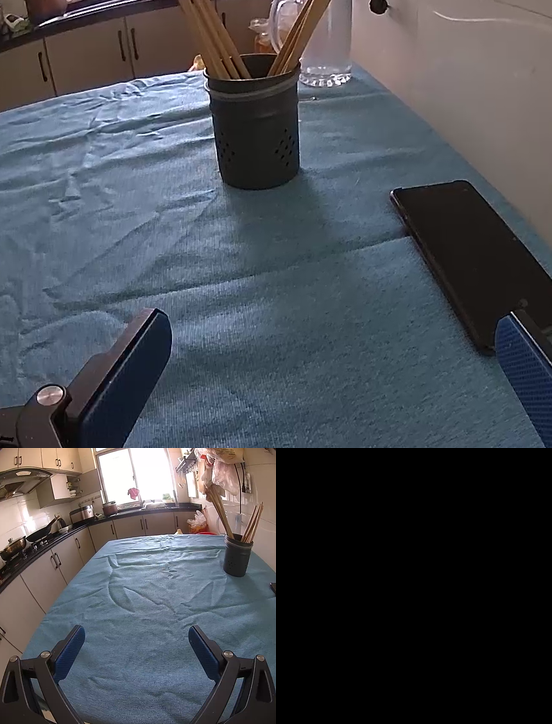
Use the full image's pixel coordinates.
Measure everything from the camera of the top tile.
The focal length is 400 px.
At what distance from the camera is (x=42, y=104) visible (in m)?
0.598

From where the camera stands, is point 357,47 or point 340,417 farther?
point 357,47

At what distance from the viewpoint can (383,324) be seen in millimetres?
220

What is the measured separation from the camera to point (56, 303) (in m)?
0.247

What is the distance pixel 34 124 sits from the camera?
523 millimetres

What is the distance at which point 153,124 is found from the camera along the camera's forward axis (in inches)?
18.44

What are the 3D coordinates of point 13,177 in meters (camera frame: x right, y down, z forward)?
(-0.314, -0.048, 0.391)

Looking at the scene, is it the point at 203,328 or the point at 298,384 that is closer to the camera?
the point at 298,384

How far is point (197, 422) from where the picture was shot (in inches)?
7.08

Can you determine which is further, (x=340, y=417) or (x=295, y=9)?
(x=295, y=9)

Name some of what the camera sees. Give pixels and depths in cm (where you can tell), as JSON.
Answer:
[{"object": "black phone", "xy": [475, 255], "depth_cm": 24.2}, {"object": "clear glass jug", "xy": [331, 37]}]

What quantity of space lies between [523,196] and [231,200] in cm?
36.1

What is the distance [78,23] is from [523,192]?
158.5cm

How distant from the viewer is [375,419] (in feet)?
0.569

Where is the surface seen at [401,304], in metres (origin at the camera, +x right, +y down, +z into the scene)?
(0.075, 0.050, 0.229)

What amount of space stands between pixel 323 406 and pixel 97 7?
174.0 centimetres

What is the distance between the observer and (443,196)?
0.297 m

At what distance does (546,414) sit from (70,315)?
0.869 ft
